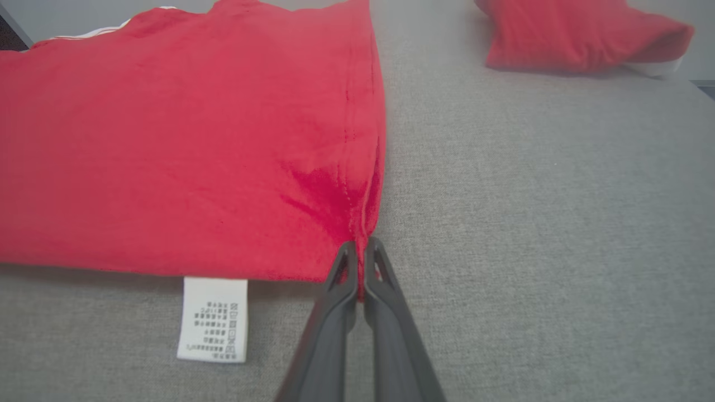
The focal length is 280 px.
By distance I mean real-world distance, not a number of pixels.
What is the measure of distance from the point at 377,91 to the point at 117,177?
0.499 feet

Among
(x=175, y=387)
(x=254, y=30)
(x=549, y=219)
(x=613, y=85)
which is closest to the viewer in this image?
(x=175, y=387)

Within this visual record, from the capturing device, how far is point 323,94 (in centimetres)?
17.1

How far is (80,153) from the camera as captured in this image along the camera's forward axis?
0.155 m

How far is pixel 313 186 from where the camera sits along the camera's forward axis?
0.430 ft

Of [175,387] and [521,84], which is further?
[521,84]

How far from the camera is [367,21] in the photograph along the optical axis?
0.783 ft

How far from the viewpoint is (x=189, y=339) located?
102mm

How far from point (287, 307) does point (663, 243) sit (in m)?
0.173

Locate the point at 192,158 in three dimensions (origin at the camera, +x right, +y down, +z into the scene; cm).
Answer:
(-8.9, -3.6, 14.9)

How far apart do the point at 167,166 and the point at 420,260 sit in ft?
0.458

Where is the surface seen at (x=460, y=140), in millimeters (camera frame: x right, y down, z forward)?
(59, -48, 157)

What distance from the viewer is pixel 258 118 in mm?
164

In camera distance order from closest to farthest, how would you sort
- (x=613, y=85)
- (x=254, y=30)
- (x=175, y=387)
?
(x=175, y=387)
(x=613, y=85)
(x=254, y=30)

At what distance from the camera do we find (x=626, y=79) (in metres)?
0.192

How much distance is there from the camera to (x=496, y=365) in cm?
10.3

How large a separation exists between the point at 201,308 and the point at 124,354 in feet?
0.151

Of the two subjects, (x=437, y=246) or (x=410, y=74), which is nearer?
(x=437, y=246)

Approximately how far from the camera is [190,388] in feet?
0.348

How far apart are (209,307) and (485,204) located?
0.129 metres

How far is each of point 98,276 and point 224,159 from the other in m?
0.081

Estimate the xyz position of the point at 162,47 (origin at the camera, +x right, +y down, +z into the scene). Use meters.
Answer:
(-0.161, -0.147, 0.223)

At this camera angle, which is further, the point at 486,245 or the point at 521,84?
the point at 521,84
